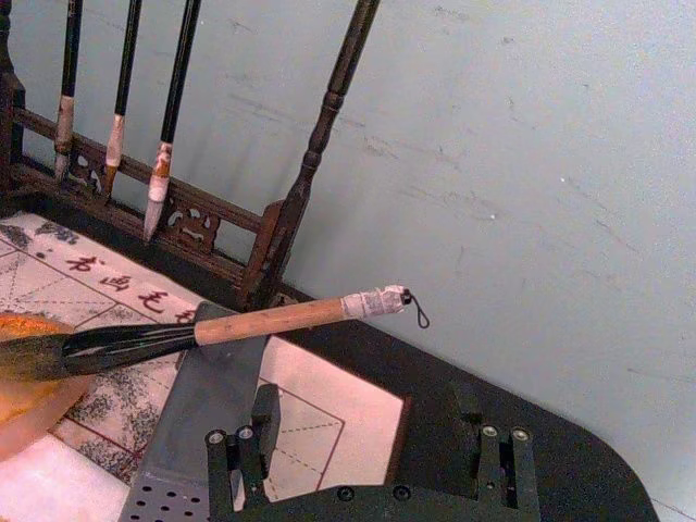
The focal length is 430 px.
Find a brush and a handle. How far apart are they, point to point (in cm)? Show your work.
Brush: pixel (57, 356), depth: about 23.0 cm
Handle: pixel (381, 301), depth: about 22.0 cm
Gap in the image plane: about 17.7 cm
Depth gap = 23.0 - 22.0 = 1.0 cm
Total distance = sqrt(gap in the image plane^2 + depth gap^2) = sqrt(17.7^2 + 1.0^2) = 17.7 cm
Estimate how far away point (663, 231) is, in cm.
35.1
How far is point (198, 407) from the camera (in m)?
0.208
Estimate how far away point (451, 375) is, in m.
0.423
